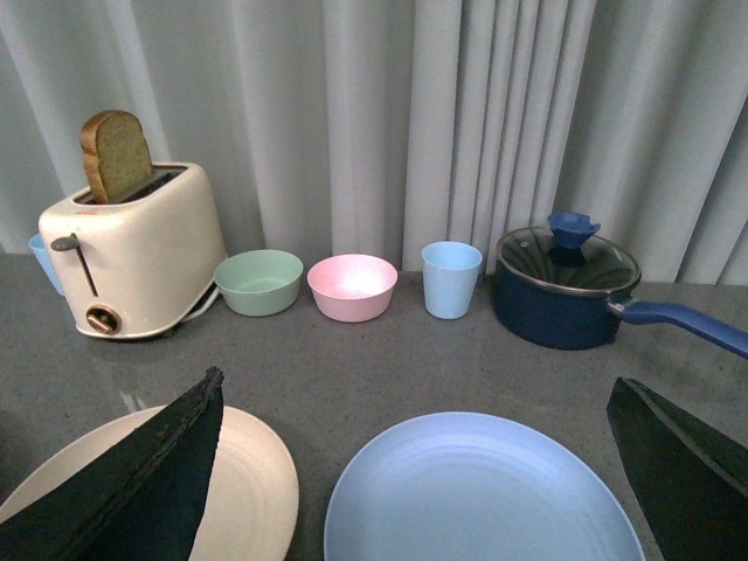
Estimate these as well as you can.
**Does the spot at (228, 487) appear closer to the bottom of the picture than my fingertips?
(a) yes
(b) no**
a

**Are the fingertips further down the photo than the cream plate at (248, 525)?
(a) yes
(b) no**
b

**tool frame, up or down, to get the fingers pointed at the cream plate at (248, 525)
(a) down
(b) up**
a

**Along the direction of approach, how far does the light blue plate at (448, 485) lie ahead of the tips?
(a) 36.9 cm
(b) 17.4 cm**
b

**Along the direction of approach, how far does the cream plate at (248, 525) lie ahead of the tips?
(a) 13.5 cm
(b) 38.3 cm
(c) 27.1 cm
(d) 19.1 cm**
a

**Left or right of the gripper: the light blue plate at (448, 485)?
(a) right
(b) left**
a

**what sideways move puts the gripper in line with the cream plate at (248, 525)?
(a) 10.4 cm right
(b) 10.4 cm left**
b

